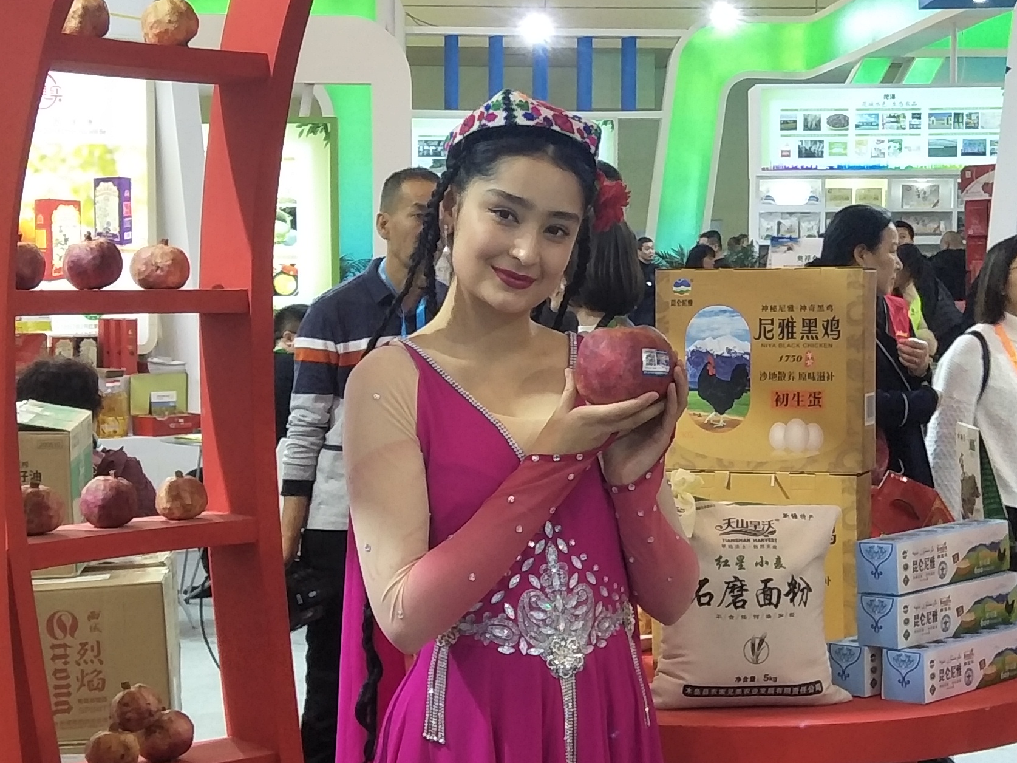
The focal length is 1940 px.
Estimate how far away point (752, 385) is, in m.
2.677
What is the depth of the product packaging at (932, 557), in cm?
270.2
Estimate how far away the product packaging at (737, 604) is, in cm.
255.3
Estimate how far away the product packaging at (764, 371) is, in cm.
275.2
